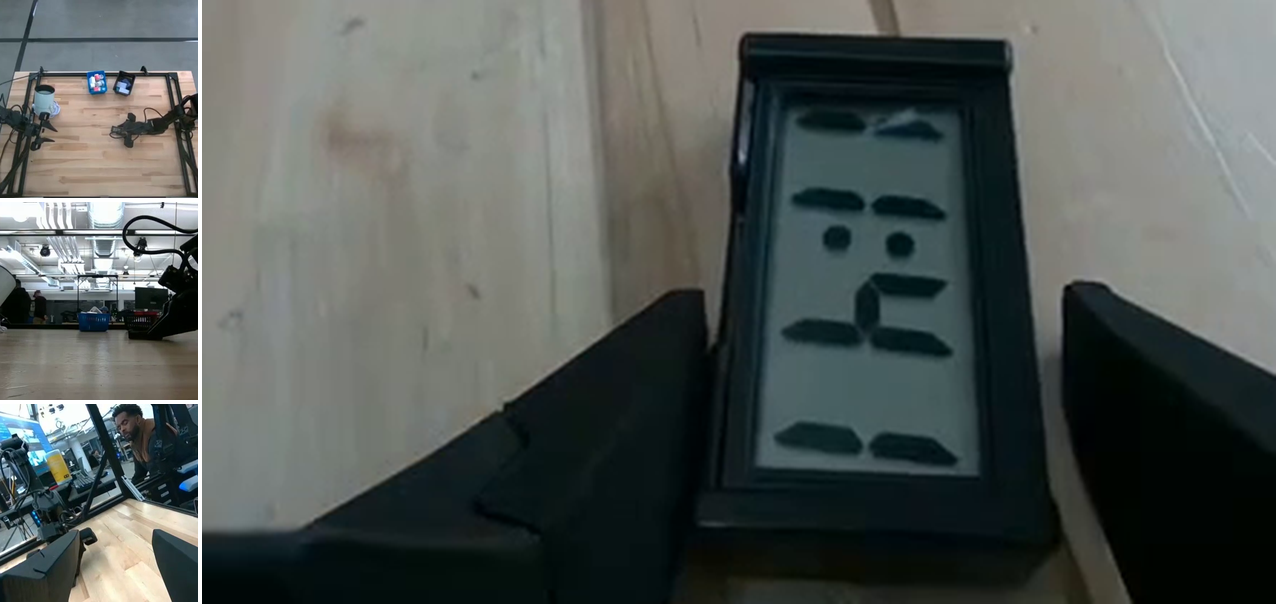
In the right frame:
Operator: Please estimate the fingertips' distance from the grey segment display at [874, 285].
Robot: About 0.009 m.
